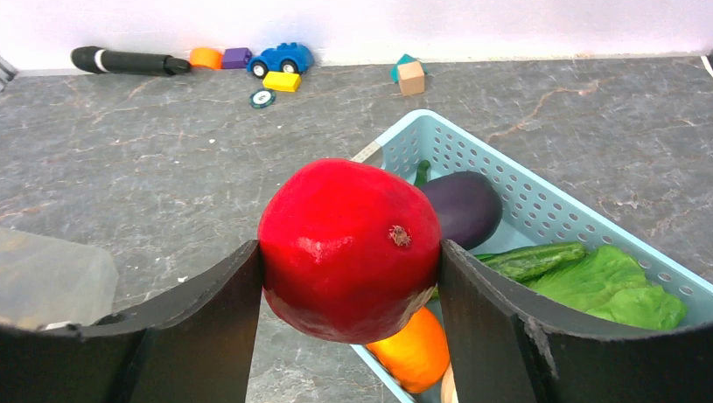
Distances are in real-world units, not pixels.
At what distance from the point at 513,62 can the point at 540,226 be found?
27.6 cm

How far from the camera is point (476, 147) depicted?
0.354 metres

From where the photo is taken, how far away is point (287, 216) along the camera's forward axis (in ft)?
0.414

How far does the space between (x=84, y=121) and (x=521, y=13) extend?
0.669 m

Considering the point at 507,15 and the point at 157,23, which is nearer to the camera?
the point at 507,15

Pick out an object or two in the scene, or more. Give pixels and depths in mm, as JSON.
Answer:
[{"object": "wooden block", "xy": [411, 78], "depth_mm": 495}, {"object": "green lettuce", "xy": [617, 291], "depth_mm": 253}, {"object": "blue toy car", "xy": [281, 57], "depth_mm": 561}, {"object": "orange", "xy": [411, 348], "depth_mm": 277}, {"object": "black cylinder", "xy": [123, 61], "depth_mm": 621}, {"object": "red round fruit", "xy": [346, 217], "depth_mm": 121}]

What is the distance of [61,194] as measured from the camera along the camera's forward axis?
0.520 m

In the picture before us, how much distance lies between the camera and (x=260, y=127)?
0.529 metres

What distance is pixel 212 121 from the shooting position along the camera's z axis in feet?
1.806

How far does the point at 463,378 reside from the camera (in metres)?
0.111

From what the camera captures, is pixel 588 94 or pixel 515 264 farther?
pixel 588 94

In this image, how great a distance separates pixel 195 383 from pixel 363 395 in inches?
11.35

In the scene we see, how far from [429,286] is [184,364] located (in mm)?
84

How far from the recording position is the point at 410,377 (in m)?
0.276

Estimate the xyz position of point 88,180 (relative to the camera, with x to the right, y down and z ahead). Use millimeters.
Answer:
(-376, -29, 527)

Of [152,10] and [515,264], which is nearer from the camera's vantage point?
[515,264]

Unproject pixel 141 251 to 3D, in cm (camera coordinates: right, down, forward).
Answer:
(-25.8, 6.0, 45.1)

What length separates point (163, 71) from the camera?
610mm
